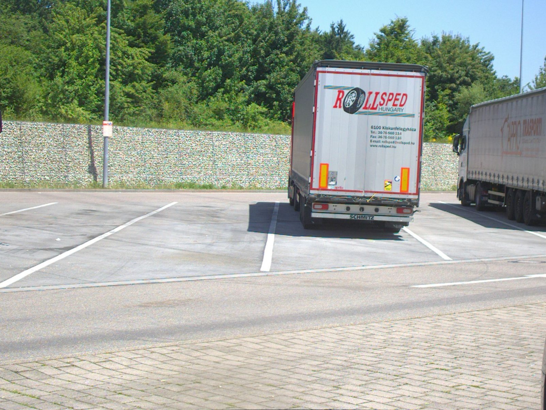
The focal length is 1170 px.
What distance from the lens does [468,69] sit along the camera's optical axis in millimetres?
70133

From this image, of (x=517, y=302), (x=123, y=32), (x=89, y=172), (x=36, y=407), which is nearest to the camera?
(x=36, y=407)

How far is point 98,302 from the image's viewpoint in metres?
14.0

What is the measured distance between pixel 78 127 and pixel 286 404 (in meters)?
41.7

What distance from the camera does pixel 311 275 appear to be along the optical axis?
18574 millimetres

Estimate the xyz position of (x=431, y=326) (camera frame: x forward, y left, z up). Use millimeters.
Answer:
(10908, -1484, -1129)

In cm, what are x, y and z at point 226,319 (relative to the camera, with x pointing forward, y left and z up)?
(1227, 49, -119)

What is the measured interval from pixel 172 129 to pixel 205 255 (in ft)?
99.7

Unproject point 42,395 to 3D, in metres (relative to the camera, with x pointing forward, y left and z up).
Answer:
(7.42, 1.46, -1.19)

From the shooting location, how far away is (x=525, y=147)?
3648cm

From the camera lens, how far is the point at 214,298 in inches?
578

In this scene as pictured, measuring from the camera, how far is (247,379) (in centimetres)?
815

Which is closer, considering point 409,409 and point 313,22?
point 409,409

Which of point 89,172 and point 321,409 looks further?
point 89,172

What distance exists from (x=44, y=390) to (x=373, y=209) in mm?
19743

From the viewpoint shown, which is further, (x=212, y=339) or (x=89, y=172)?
(x=89, y=172)

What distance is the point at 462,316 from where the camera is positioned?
1165cm

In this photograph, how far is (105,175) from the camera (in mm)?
48417

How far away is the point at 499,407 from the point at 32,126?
40.8 meters

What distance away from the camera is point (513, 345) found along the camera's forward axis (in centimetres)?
986

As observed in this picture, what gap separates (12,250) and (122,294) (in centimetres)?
622

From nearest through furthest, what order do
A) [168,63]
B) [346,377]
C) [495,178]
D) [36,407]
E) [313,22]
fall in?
[36,407], [346,377], [495,178], [168,63], [313,22]

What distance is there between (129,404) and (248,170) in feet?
154
